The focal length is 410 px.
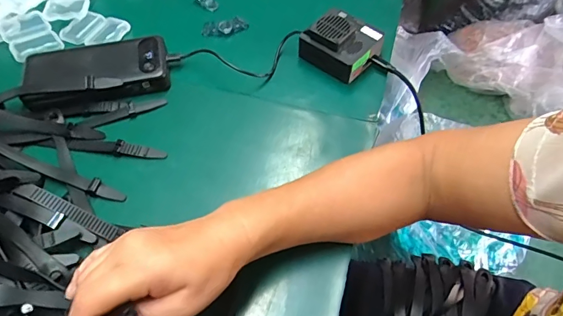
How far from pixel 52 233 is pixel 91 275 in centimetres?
11.4

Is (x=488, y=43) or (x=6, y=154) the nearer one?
(x=6, y=154)

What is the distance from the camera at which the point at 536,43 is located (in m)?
1.304

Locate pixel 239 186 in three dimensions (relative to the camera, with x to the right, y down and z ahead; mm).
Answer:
(-41, 27, 399)

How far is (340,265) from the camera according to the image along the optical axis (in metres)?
0.354

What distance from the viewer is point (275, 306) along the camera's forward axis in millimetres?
339

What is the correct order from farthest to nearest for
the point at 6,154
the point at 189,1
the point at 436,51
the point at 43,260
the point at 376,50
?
the point at 436,51 > the point at 189,1 > the point at 376,50 > the point at 6,154 > the point at 43,260

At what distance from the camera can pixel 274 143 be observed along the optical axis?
432 mm

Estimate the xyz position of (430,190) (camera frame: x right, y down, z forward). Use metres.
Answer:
(0.127, 0.028, 0.344)

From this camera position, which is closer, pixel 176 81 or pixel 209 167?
pixel 209 167

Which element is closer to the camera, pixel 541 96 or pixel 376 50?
pixel 376 50

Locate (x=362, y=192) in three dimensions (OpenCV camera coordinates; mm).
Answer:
(68, 28, 336)

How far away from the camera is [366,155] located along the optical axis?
14.20 inches

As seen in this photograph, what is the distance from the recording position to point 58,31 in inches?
20.88

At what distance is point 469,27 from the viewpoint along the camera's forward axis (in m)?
1.401

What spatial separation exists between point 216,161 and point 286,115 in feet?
0.311

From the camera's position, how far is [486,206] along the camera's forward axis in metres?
0.316

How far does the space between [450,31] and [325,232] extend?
135.8 centimetres

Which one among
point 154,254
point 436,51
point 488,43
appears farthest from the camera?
point 488,43

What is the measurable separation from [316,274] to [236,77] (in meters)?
0.246

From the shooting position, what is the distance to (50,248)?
0.347m

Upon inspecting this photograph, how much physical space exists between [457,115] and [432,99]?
104 mm

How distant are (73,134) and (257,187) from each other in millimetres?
205
